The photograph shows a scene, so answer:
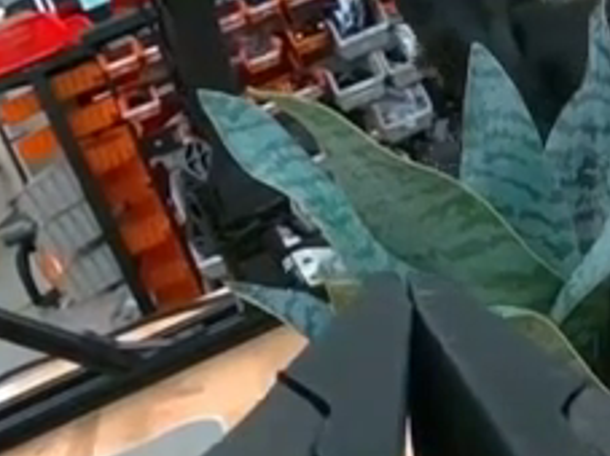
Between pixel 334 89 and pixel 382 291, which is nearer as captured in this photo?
pixel 382 291

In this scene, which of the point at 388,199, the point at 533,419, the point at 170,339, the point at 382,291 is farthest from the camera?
the point at 170,339

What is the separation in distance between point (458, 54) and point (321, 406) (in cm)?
35.1

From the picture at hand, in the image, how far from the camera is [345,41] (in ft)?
7.588

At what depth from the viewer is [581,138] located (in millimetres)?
287

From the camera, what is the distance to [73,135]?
2764 mm

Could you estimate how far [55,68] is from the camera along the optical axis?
9.014 ft

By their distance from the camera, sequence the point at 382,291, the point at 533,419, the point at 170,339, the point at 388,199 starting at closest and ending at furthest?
the point at 533,419 < the point at 382,291 < the point at 388,199 < the point at 170,339

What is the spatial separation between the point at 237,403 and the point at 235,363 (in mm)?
81

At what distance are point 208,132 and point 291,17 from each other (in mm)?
1722

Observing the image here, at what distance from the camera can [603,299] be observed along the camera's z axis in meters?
0.256

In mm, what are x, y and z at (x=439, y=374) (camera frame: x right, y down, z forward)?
(13, 14, 83)

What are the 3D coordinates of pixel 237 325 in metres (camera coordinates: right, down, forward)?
(-0.060, 0.086, 0.790)

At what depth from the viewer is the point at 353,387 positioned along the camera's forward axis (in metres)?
0.073

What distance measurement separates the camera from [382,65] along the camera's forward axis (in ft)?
7.651

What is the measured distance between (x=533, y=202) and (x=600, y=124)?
37 mm

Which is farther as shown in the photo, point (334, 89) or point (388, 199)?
point (334, 89)

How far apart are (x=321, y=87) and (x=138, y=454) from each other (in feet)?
6.475

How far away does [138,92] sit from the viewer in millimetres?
2650

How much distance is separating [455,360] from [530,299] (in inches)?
6.59

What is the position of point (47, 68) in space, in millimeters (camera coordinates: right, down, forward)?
(-818, -510, 2734)

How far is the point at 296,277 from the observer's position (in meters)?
0.779
